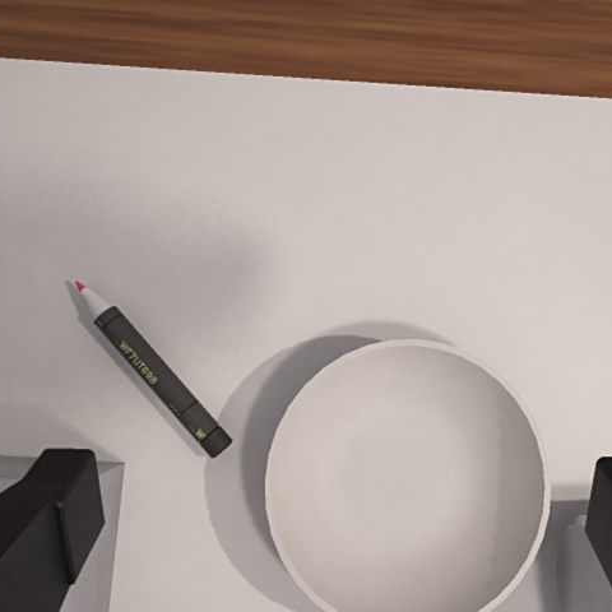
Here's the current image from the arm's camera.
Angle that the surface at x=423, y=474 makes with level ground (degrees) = 0
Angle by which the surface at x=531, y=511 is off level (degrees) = 61
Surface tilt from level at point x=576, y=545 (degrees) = 90
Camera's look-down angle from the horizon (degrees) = 81
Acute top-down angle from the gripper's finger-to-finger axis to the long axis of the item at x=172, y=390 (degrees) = 47
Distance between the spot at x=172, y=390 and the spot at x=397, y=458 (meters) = 0.11
